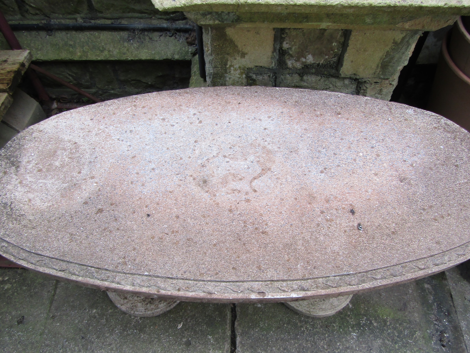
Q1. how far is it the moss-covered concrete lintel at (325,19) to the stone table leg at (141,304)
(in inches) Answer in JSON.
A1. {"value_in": 37.5}

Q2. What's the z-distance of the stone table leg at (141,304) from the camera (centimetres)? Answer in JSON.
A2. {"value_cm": 115.7}

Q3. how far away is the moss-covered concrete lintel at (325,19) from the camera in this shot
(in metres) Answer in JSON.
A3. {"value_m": 1.044}

